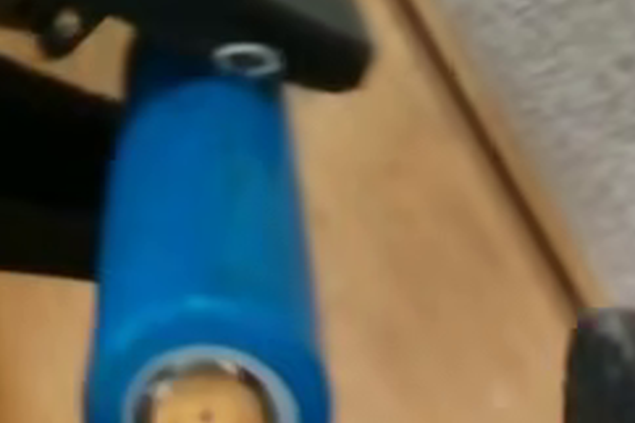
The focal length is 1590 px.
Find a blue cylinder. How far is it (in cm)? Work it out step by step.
Location: (205, 382)
Edges: (98, 274), (312, 296)
Span in the image = sqrt((312 - 98)^2 + (296 - 274)^2) = 215 px
Physical span ≈ 1.7 cm
Distance = focal length * physical span / span in the image = 1590 * 1.7 / 215 = 12.6 cm
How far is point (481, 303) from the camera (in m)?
0.33
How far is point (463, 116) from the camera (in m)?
0.34
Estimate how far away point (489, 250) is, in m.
0.33
